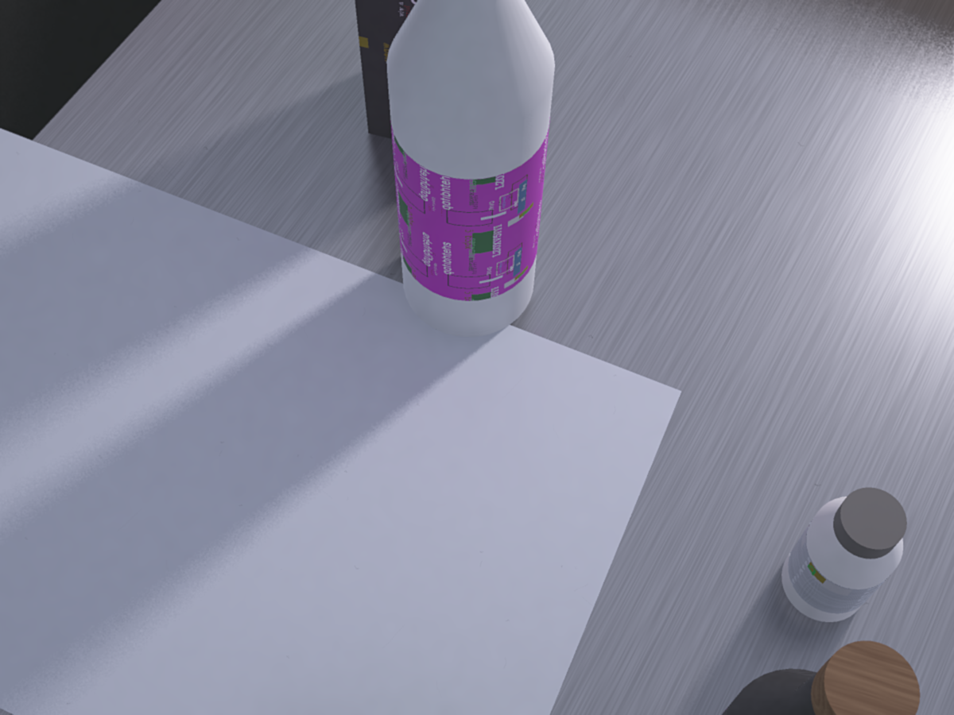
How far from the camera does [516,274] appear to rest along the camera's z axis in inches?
26.80

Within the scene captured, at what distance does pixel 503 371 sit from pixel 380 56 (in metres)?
0.192

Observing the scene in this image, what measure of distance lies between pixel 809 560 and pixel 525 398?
17.9cm

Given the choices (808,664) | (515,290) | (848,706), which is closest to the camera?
(848,706)

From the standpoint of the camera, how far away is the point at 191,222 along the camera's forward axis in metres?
0.756

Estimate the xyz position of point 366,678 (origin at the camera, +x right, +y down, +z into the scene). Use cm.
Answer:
(-5.5, 15.9, 62.9)

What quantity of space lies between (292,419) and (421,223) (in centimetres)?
13.8

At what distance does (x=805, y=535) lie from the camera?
2.015 feet

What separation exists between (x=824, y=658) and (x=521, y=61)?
33.1 centimetres

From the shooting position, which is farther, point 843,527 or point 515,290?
point 515,290

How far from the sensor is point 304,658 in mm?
634

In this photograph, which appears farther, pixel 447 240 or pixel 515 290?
pixel 515 290

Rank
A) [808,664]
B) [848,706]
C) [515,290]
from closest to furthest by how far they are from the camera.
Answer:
[848,706]
[808,664]
[515,290]

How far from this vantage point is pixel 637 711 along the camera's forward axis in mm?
624

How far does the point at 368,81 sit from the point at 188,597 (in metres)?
0.312

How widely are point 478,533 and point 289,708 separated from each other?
5.10 inches

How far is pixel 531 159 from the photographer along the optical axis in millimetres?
597

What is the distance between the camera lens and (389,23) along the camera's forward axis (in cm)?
69.6

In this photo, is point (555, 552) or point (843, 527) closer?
point (843, 527)

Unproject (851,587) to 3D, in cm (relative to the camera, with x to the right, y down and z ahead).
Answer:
(17.6, 10.8, 59.8)

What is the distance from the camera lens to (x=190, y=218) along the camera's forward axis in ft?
2.485

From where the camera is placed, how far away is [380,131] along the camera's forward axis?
2.572ft

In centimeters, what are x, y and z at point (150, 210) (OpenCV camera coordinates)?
(-19.5, -8.8, 76.0)
